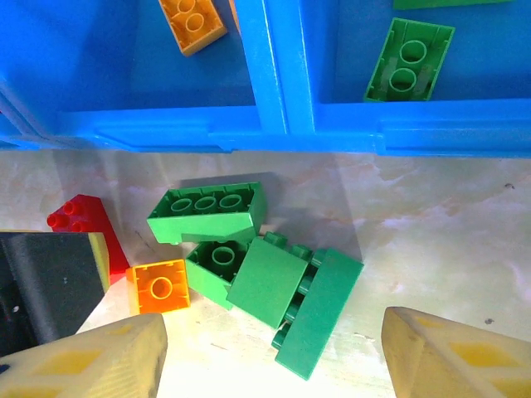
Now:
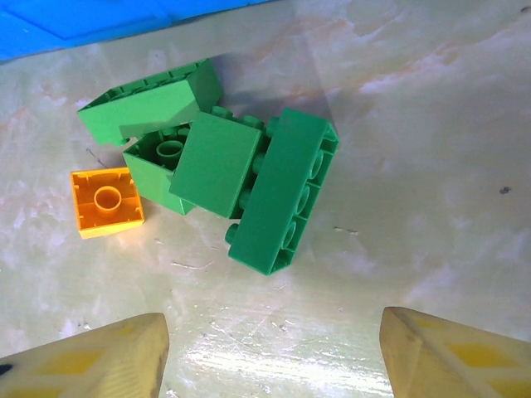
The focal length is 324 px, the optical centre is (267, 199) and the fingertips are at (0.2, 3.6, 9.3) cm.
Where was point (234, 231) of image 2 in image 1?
[282, 340]
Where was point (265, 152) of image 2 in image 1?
[312, 279]
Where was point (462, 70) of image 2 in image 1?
[461, 222]
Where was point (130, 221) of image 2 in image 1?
[179, 308]
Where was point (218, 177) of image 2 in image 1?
[270, 295]
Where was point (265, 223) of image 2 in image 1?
[308, 338]
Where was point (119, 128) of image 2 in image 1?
[181, 235]
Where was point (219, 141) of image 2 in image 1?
[272, 265]
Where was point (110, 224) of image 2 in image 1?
[163, 311]
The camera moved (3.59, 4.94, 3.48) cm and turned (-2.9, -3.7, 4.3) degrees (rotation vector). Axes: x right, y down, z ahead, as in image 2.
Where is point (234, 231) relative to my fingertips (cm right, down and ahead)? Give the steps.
Same point in image 1: (282, 340)
Lens distortion: small
With the camera's turn undone = (282, 340) rotated by (2.9, 3.7, -4.3) degrees = (312, 319)
Parallax in y = 319 - 231 = 88 px
Pixels from centre = 319 - 199 = 120 px
Depth = (focal length · move down - pixels from centre · move ahead) / parallax = (324 · 4.94 - 120 · 3.48) / 88 = (1600.56 - 417.6) / 88 = 1182.96 / 88 = 13.4 cm
Right of the camera = (x - centre x) · depth / focal length = (234 - 267) · 13.4 / 324 = -1.4 cm
Down from the camera = (y - centre y) · depth / focal length = (231 - 199) · 13.4 / 324 = 1.3 cm
Offset = (right, down, depth) - fingertips = (-1.4, 1.3, 13.4) - (0.2, 3.6, 9.3) = (-1.6, -2.3, 4.1) cm
Between the fingers? no
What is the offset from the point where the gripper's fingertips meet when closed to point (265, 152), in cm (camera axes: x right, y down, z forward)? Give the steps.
Same point in image 1: (312, 279)
Lens distortion: small
With the camera's turn undone = (312, 279) rotated by (2.9, 3.7, -4.3) degrees = (338, 258)
Parallax in y = 258 - 152 = 106 px
Pixels from centre = 258 - 199 = 59 px
Depth = (focal length · move down - pixels from centre · move ahead) / parallax = (324 · 4.94 - 59 · 3.48) / 106 = (1600.56 - 205.32) / 106 = 1395.24 / 106 = 13.2 cm
Right of the camera = (x - centre x) · depth / focal length = (265 - 267) · 13.2 / 324 = -0.1 cm
Down from the camera = (y - centre y) · depth / focal length = (152 - 199) · 13.2 / 324 = -1.9 cm
Offset = (right, down, depth) - fingertips = (-0.1, -1.9, 13.2) - (0.2, 3.6, 9.3) = (-0.3, -5.5, 3.9) cm
Between the fingers? no
